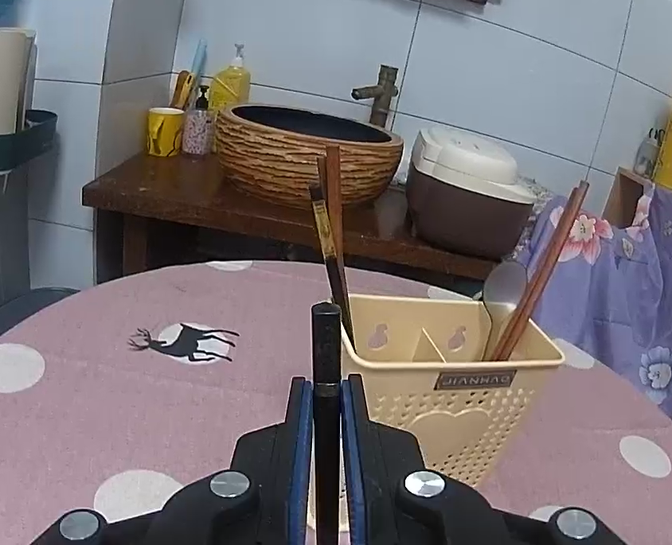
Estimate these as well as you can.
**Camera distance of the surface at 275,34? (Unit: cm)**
110.8 cm.

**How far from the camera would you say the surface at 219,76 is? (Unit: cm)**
108.5 cm.

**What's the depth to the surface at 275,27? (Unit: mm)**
1100 mm.

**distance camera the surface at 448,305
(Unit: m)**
0.319 m.

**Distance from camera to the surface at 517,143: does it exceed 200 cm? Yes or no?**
No.

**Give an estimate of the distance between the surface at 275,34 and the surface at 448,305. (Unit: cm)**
102.3 cm.

